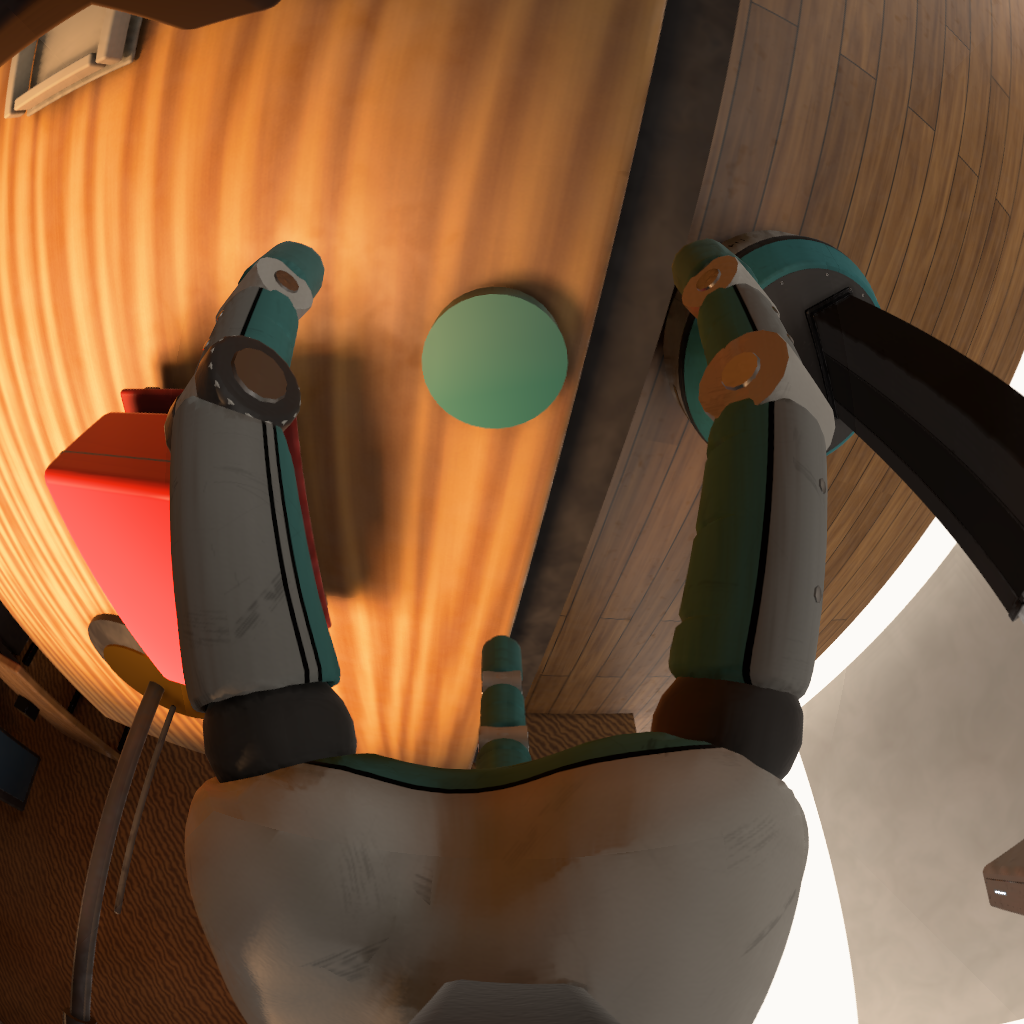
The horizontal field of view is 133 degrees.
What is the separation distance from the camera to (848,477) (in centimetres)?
131.2

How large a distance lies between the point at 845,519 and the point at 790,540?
6.331 feet

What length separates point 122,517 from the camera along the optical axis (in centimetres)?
20.2

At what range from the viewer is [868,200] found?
0.709m

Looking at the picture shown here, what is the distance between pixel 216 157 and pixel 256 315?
0.305 m

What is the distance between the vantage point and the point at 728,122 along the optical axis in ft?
2.142

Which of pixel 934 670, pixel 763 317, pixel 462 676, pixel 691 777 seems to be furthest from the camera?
pixel 934 670

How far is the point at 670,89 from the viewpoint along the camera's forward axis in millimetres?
212

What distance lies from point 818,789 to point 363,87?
3876mm

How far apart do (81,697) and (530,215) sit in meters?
3.226

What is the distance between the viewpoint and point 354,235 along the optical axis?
0.817 ft

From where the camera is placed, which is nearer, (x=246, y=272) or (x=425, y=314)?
(x=246, y=272)

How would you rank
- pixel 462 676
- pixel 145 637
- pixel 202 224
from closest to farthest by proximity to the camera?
pixel 202 224, pixel 145 637, pixel 462 676

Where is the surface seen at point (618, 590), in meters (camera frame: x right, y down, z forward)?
(0.406, 0.299, 1.635)

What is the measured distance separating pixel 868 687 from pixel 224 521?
3358 millimetres

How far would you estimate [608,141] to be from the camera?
21.2 centimetres

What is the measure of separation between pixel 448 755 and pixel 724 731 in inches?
36.63

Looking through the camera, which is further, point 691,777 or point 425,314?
point 425,314

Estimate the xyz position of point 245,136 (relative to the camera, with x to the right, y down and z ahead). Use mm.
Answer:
(-186, -261, 188)

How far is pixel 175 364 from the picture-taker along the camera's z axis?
293 mm

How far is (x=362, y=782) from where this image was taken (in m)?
0.035

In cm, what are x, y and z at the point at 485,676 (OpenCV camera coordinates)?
(-1.1, 6.9, 17.5)

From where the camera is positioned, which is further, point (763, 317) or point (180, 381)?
point (180, 381)
